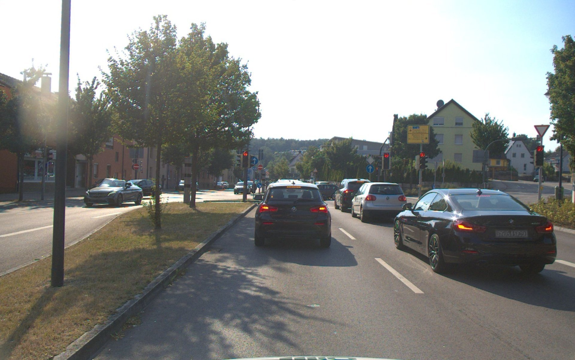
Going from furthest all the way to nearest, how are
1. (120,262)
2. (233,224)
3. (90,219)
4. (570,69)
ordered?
(570,69) > (90,219) > (233,224) > (120,262)

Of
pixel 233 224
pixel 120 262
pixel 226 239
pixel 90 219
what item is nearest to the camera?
pixel 120 262

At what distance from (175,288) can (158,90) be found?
611 cm

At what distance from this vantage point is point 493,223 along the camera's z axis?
7225mm

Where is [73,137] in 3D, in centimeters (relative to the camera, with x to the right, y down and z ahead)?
(-1616, -279, 3580)

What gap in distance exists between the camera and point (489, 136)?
2497 inches

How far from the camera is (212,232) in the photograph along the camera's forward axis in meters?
12.6

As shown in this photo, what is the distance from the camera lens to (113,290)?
5.85 m

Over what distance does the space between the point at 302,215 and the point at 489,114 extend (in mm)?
61221

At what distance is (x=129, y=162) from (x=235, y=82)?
4184 centimetres

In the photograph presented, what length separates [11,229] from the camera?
46.1 feet

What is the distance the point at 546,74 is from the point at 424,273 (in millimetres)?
17109

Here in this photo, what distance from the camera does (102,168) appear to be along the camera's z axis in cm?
5211

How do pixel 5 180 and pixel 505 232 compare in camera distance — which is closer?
pixel 505 232

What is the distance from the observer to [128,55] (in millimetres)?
12894

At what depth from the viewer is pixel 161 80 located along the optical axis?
38.7 ft

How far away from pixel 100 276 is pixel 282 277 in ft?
8.83

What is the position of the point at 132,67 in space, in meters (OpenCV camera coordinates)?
(-3.79, -2.47, 11.50)

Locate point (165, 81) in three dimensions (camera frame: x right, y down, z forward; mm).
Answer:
(-3156, -2272, 12030)

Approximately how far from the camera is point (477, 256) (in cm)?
716

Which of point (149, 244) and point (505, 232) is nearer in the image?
point (505, 232)

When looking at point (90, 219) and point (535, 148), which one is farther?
point (535, 148)

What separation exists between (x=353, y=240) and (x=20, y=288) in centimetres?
829
